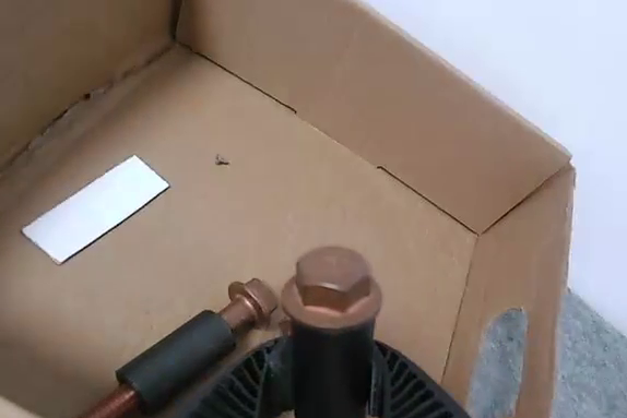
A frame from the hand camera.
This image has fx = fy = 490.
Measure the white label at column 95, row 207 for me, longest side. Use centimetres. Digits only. 4.9
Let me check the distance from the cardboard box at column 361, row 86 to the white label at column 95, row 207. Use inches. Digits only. 4.8
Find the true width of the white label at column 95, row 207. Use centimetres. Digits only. 1.8
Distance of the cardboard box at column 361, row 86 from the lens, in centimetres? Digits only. 22.2
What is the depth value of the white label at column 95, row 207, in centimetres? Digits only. 17.6
